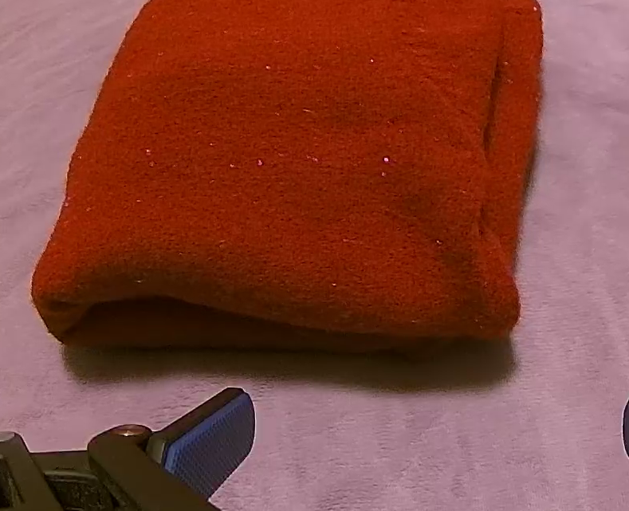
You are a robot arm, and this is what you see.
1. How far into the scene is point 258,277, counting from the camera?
I'd say 24.2 cm.
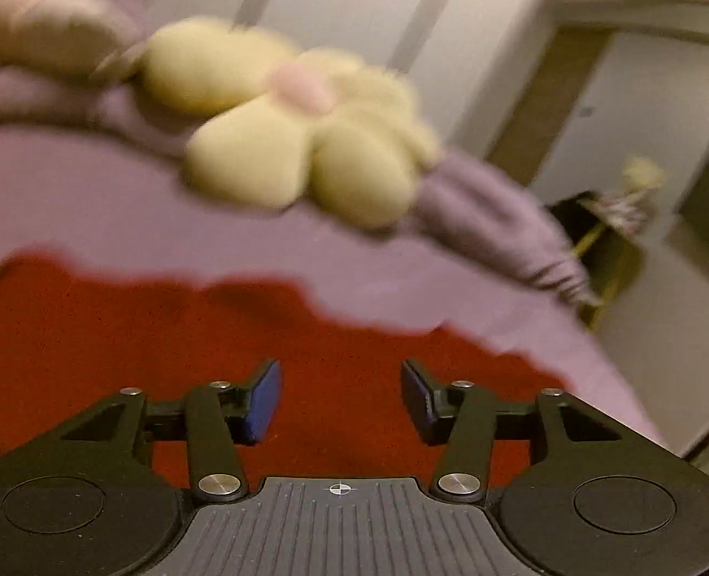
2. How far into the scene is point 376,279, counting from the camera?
I'd say 50.4 cm.
